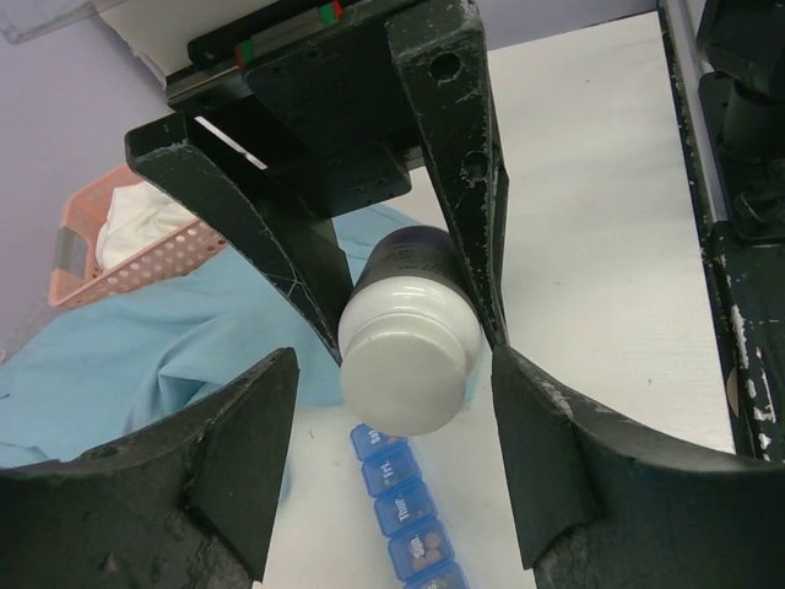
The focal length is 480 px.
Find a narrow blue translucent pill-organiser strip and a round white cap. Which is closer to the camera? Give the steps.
Narrow blue translucent pill-organiser strip: at (418, 545), depth ≈ 30.9 cm
Round white cap: at (405, 365), depth ≈ 13.9 cm
Comparison: 13.9 < 30.9
Closer to the camera: round white cap
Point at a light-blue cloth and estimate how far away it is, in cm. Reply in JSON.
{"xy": [124, 361], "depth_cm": 50.2}
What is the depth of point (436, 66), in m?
0.114
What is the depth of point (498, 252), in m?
0.179
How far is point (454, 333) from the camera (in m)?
0.151
